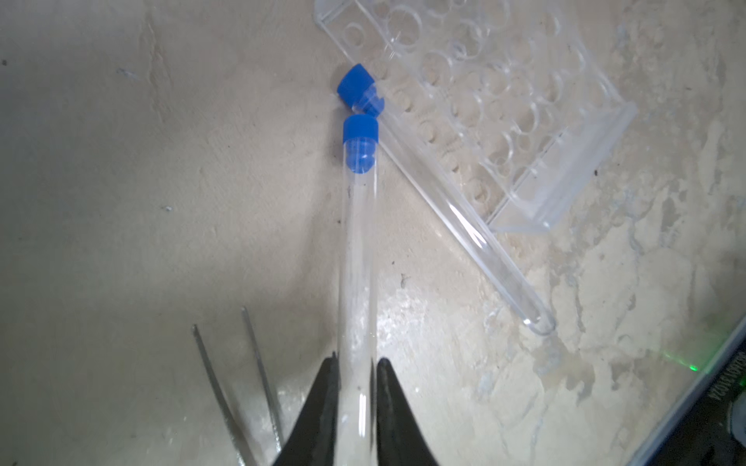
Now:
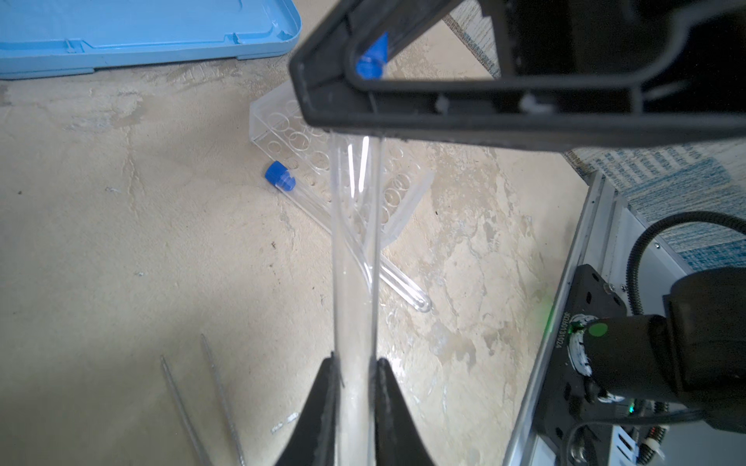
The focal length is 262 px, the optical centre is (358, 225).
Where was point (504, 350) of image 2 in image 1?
[633, 386]
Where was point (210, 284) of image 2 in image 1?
[258, 236]
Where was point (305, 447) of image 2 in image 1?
on the gripper
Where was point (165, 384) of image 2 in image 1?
[200, 355]
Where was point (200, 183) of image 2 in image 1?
[249, 76]
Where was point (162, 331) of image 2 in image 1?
[195, 290]
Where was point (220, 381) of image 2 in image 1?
[264, 363]
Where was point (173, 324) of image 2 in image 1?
[210, 284]
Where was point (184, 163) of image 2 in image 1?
[227, 39]
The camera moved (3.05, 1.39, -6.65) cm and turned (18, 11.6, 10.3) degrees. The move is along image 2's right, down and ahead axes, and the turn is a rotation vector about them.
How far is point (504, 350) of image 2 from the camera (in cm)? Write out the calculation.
Same point in image 1: (633, 386)
Lens distortion: small, but non-square pixels can throw off triangulation
Estimated depth: about 23.2 cm
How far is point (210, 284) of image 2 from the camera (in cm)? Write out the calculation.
Same point in image 1: (258, 236)
Lens distortion: small
With the camera's turn undone = (258, 236) rotated by (-18, -11.6, -10.3) degrees = (192, 356)
Parallax in y = 356 - 284 = 72 px
Pixels from centre = 356 - 225 = 131 px
Depth = (focal length * move down - pixels from centre * move ahead) / parallax = (262 * 1.39 - 131 * (-6.65)) / 72 = (364.18 - (-871.15)) / 72 = 1235.33 / 72 = 17.2 cm
